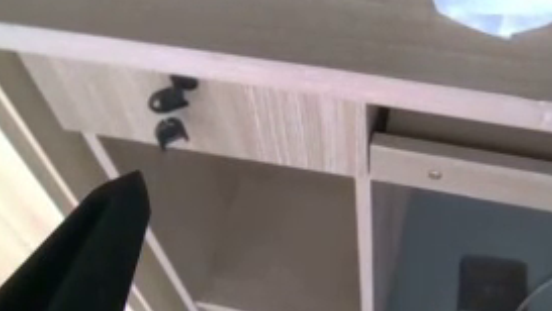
What's the difference between how far the point at (x=221, y=279) is and how far the point at (x=158, y=101) is from the camera in cm? Round it. Spell it out. Forty-nine centimetres.
Can you tell if the point at (x=205, y=233) is closer to the camera than the point at (x=334, y=138)? No.
how far is it the point at (x=288, y=192) to the point at (x=334, y=138)
Report lengths in cm. Round it. Spell it out. Fifty-six centimetres.
How distant is the point at (x=205, y=233) from the point at (x=158, y=101) in cm? Round it. Spell it out. Forty-nine centimetres.
